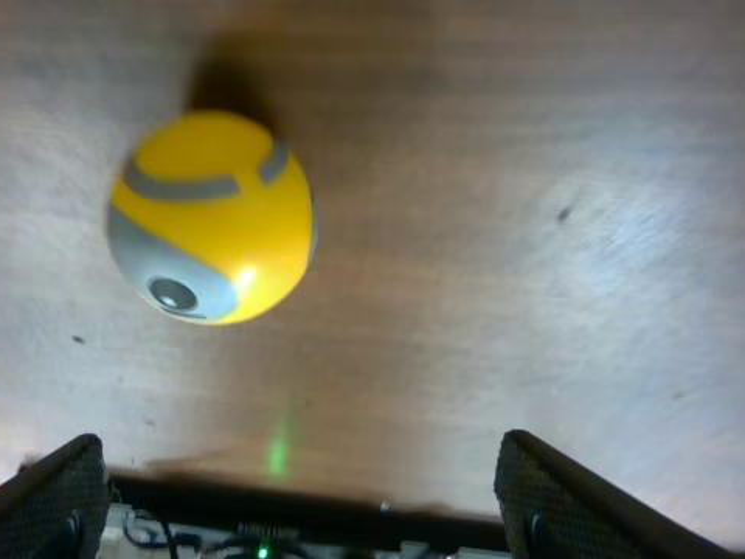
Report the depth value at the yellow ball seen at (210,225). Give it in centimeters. 11.7 cm.
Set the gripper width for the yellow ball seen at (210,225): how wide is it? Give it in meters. 0.052 m.
